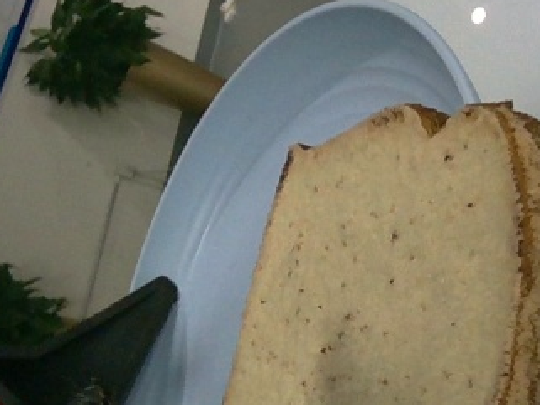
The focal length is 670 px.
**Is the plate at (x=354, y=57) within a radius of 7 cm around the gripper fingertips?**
no

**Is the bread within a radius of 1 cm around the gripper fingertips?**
no

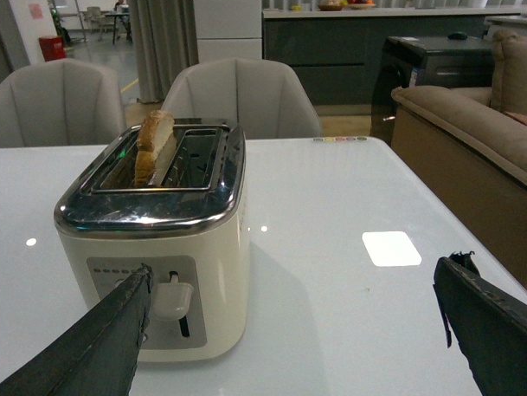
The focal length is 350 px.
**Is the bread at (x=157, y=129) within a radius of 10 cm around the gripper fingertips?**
no

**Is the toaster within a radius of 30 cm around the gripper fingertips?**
yes

